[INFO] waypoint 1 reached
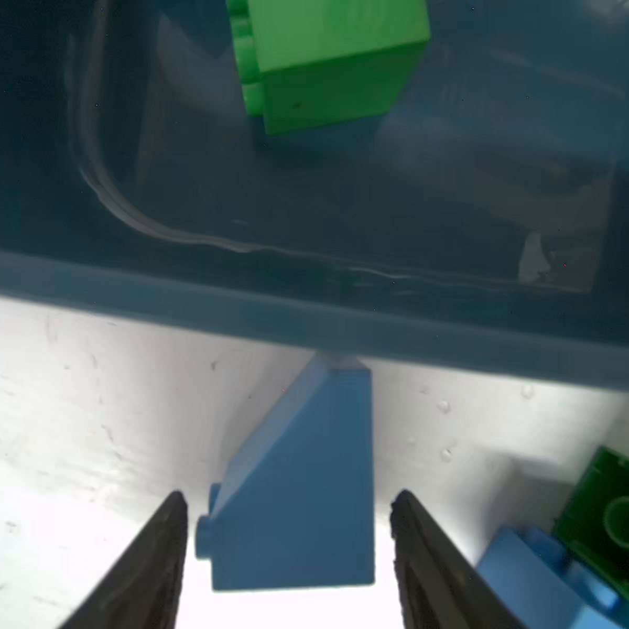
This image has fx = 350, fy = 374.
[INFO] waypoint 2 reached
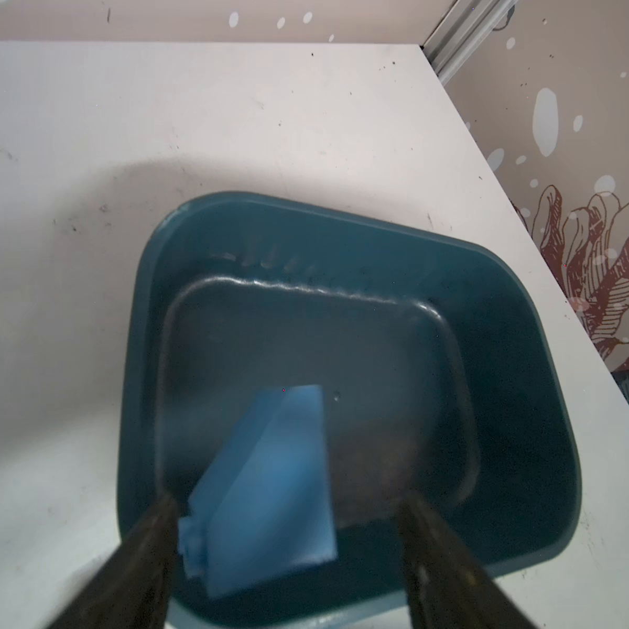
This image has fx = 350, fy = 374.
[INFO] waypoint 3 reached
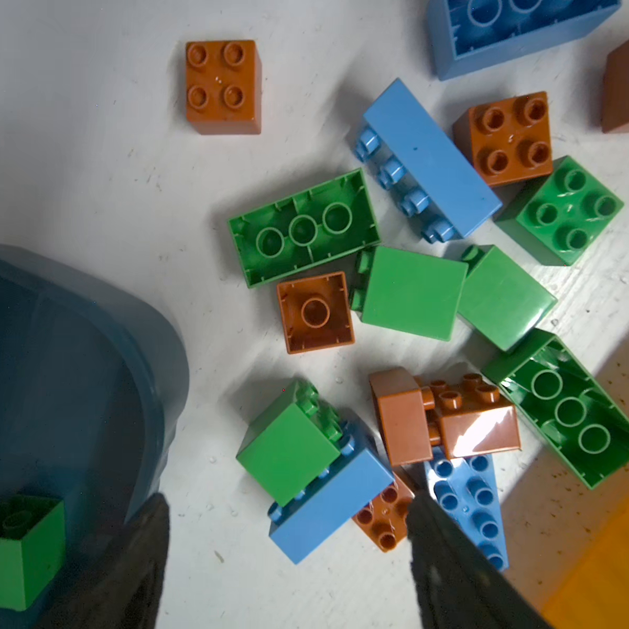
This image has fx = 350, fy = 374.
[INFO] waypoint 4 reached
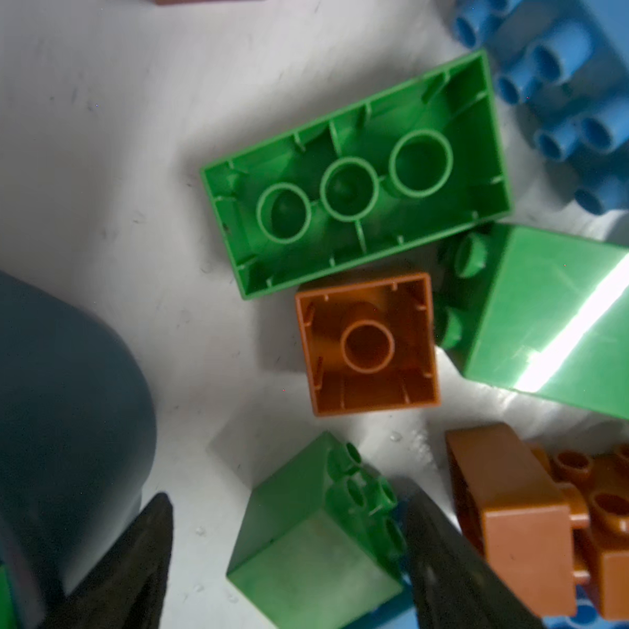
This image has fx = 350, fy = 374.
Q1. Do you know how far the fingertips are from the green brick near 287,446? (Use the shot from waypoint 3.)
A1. 7.1cm

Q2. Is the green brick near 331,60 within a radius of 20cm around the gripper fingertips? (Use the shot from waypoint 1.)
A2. Yes

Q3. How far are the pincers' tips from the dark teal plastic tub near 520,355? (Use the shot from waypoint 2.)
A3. 21.1cm

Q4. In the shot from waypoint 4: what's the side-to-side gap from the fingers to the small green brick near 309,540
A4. 0.6cm to the right

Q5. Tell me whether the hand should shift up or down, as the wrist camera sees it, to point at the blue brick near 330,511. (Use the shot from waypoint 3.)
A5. Down

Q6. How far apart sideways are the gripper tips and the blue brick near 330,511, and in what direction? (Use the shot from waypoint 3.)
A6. 2.2cm to the right

